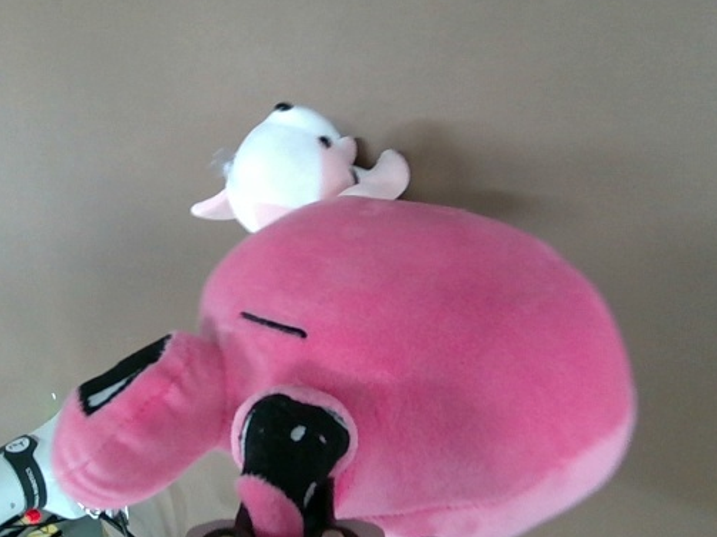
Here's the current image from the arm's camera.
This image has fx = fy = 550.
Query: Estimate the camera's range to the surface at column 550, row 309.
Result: 18.4 cm
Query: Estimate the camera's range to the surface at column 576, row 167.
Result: 46.3 cm
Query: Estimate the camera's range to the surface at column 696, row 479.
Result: 47.4 cm
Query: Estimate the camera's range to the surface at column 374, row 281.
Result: 17.3 cm
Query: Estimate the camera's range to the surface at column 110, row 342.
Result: 88.5 cm
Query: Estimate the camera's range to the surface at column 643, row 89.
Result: 42.7 cm
